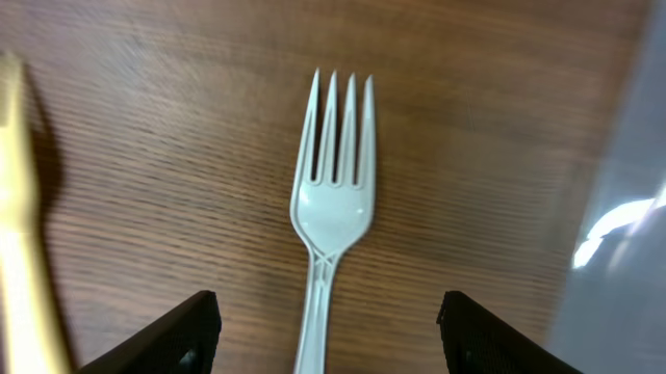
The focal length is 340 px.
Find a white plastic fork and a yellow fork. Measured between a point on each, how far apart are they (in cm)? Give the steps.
White plastic fork: at (331, 201), depth ~ 12.0 cm
Yellow fork: at (35, 348), depth ~ 12.1 cm
Offset in the image plane ~ 11.9 cm
Depth offset = 12.1 - 12.0 = 0.1 cm
Straight-line distance = sqrt(offset in the image plane**2 + depth offset**2) = sqrt(11.9**2 + 0.1**2) = 11.9 cm
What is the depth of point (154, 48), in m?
0.11
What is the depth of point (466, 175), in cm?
12.8
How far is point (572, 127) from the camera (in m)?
0.13
